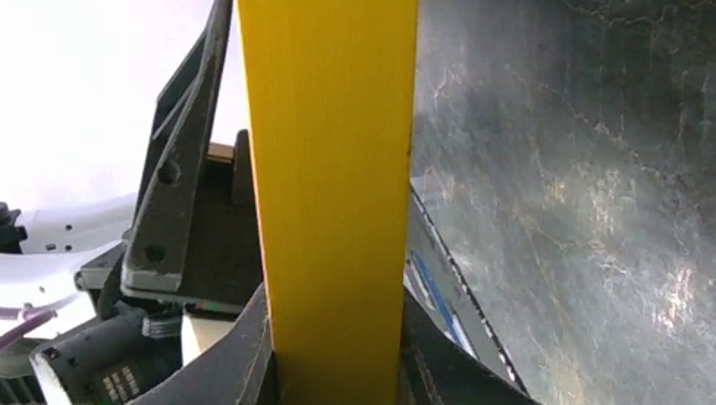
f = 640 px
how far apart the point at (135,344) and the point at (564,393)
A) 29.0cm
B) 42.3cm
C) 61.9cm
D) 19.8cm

D) 19.8cm

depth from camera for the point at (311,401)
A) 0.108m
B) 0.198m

A) 0.108m

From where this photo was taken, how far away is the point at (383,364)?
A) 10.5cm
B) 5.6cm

A) 10.5cm

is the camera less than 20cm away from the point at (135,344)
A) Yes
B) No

B) No

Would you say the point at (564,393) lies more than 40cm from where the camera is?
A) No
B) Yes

A) No

